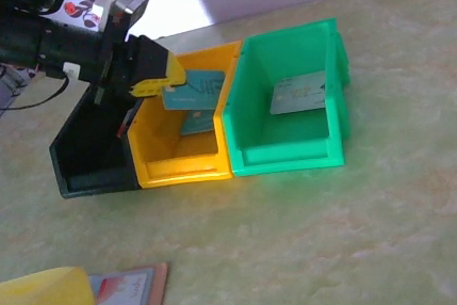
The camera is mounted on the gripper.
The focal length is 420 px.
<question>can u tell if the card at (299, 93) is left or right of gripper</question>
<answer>right</answer>
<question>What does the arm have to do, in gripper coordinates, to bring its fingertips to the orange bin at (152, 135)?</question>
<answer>left: 0.170 m, then down: 0.157 m, then forward: 0.385 m</answer>
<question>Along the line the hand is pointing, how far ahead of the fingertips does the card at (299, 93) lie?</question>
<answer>0.420 m</answer>
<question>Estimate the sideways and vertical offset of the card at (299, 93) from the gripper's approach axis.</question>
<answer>right: 0.011 m, then down: 0.115 m</answer>
